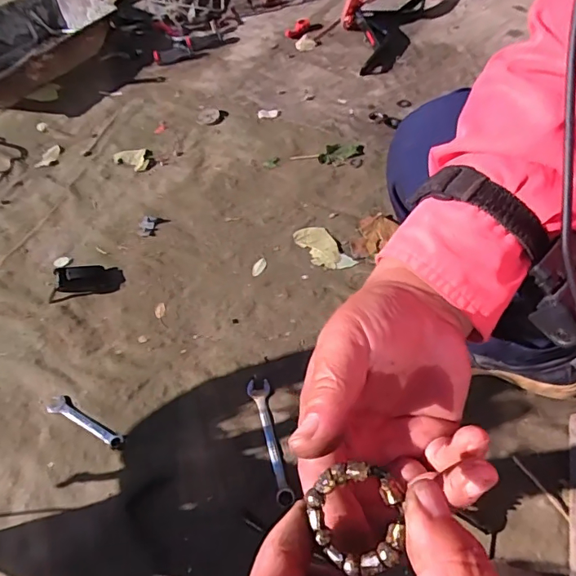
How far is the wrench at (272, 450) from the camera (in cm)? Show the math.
Edges: (256, 378), (288, 507)
True span across the view ≈ 19.6 cm
Span in the image = √((288 - 256)² + (507 - 378)²) = 133 px
Focal length ≈ 480 px
Depth = focal length × true span / span in the image = 480 × 19.6 / 133 = 70.7 cm
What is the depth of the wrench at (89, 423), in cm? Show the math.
Edges: (52, 400), (124, 442)
True span across the view ≈ 13.0 cm
Span in the image = √((124 - 52)² + (442 - 400)²) = 83 px
Depth = focal length × true span / span in the image = 480 × 13.0 / 83 = 75.2 cm
